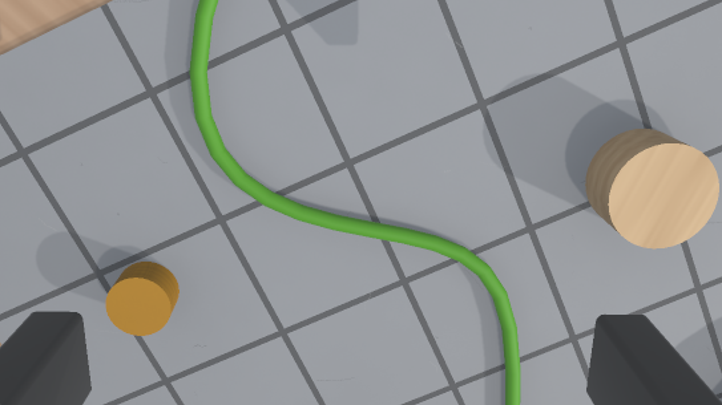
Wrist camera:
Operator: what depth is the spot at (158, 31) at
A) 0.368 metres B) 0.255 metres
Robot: B
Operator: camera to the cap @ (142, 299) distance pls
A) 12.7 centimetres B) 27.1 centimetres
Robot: B
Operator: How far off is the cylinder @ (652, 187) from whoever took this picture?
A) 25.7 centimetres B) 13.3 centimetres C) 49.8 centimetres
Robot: A
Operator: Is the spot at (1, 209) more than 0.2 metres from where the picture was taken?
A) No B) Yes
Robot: B
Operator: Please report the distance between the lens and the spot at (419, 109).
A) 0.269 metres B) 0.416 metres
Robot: A
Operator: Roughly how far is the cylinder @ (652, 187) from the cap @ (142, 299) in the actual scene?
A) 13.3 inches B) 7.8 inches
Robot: B
